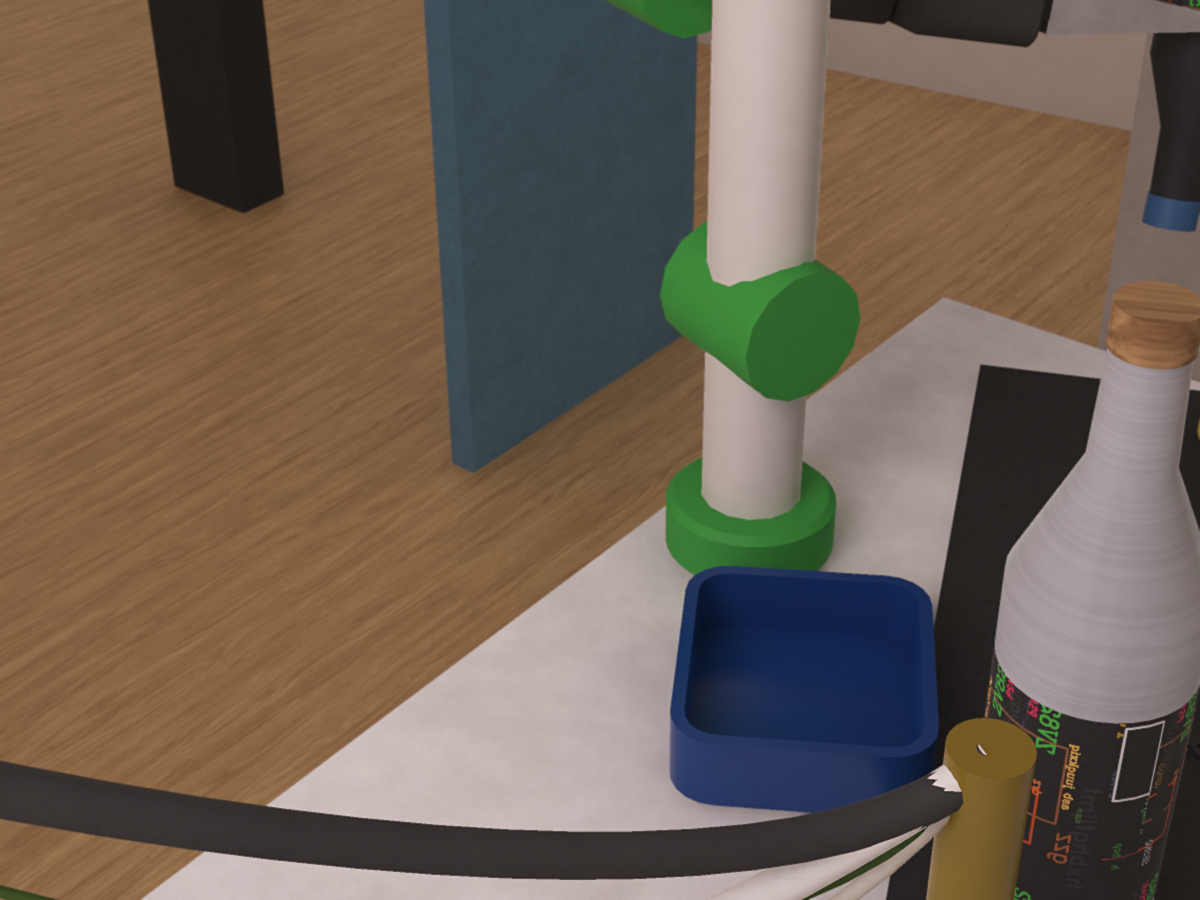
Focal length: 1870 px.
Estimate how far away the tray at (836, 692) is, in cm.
85.3
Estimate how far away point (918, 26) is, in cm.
95.0
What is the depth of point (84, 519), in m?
2.656
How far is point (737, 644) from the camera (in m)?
0.944
